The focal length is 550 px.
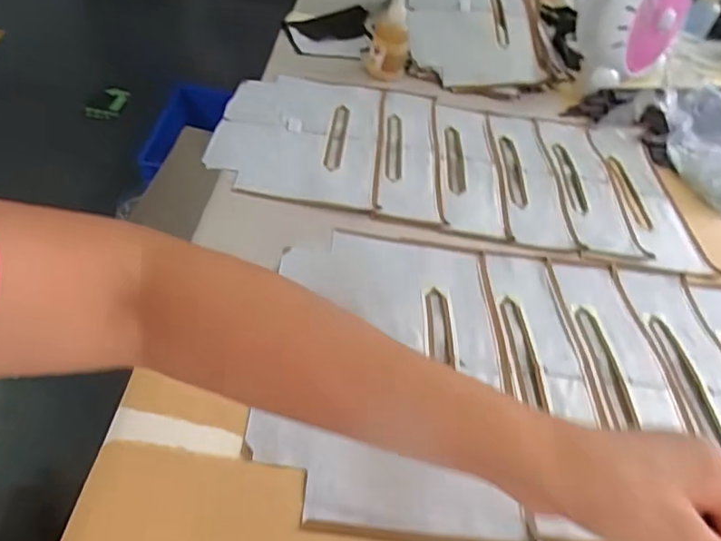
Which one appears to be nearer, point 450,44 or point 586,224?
point 586,224

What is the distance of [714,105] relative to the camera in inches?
34.30

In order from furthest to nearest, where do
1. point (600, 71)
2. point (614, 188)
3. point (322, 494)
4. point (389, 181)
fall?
point (600, 71)
point (614, 188)
point (389, 181)
point (322, 494)

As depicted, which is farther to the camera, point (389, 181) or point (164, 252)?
point (389, 181)

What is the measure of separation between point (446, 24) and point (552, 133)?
30.2 centimetres

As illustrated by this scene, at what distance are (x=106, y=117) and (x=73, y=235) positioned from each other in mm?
1928

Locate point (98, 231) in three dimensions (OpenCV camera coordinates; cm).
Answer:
(-13.4, -2.0, 27.0)

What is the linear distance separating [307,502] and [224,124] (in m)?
0.538

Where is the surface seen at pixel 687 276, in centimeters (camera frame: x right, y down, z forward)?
(39.8, 0.8, 69.8)

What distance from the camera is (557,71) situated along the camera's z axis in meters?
1.023

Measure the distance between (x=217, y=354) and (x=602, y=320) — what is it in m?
0.483

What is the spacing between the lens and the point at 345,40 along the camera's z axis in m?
1.052

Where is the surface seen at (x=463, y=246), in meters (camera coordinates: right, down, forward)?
(0.123, -0.029, 0.671)

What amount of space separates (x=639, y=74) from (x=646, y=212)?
397 millimetres

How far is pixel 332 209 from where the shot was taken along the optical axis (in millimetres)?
678

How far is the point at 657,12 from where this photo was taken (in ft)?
3.197

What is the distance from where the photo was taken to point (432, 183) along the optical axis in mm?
785

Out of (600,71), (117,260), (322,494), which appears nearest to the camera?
(117,260)

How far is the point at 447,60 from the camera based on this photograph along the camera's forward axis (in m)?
1.080

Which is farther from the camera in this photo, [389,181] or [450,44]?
[450,44]

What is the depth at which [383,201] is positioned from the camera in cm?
72.2

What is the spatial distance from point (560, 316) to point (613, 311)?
63 millimetres

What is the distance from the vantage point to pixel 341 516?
41.3 centimetres
